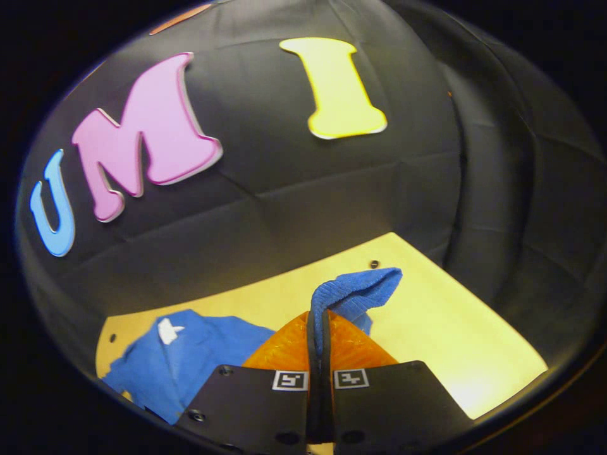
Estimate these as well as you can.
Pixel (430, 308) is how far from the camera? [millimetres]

259 mm.

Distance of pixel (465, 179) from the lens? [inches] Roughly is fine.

18 in.

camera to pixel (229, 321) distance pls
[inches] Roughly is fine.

14 in.

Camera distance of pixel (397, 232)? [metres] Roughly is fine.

0.51 m.

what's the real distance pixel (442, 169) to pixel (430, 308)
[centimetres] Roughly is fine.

41 cm.

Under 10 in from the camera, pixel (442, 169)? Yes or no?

No.

